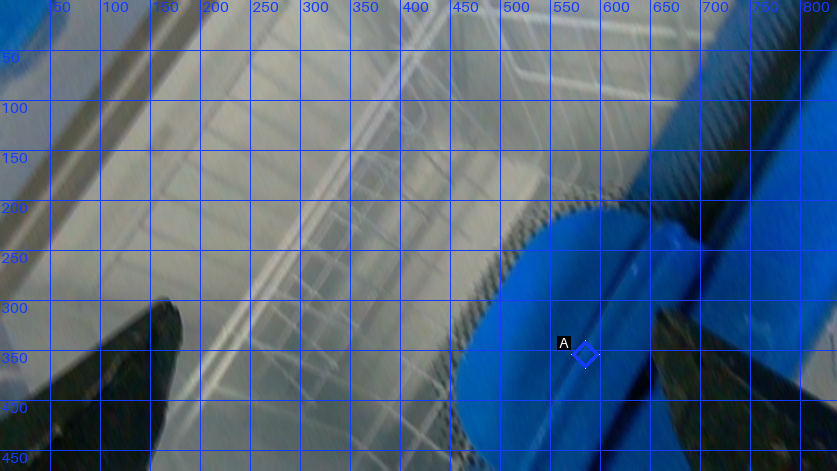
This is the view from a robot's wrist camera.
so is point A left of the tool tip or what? no
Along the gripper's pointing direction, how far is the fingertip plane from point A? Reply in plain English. I'd say 26 millimeters.
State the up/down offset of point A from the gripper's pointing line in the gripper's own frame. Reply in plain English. That's 32 millimeters down, gripper frame.
